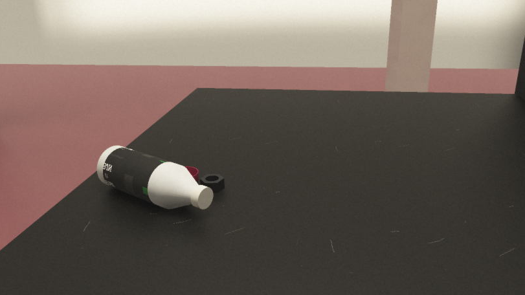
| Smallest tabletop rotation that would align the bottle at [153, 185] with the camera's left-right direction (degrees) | 36 |
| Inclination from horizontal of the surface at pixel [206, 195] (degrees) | 90 |
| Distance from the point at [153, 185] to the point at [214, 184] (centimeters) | 10 |
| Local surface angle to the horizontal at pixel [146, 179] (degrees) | 60 |
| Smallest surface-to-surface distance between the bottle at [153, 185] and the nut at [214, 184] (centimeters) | 3 |
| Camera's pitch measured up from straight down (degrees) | 69 |
